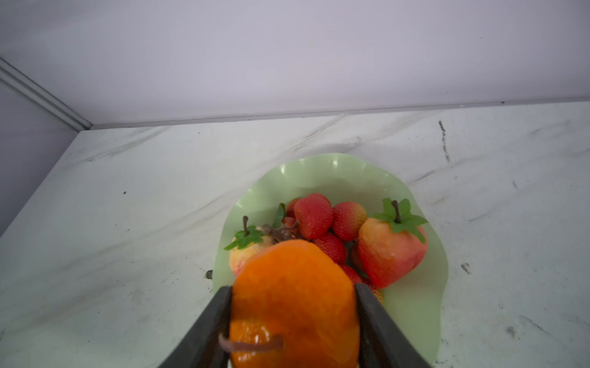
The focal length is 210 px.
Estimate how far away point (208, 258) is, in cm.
29.9
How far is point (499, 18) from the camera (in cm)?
24.8
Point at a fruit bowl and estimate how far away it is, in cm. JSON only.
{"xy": [336, 175], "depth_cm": 25.9}
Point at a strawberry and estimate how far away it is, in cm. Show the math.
Position in the image: (328, 243)
Edges: (321, 236), (346, 258)
Size in pixels = √((346 - 321)² + (258 - 236)²) = 33 px
True size ≈ 3.2 cm
Depth = focal length · true size / size in pixels = 210 · 3.2 / 33 = 20.4 cm
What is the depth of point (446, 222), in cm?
25.0
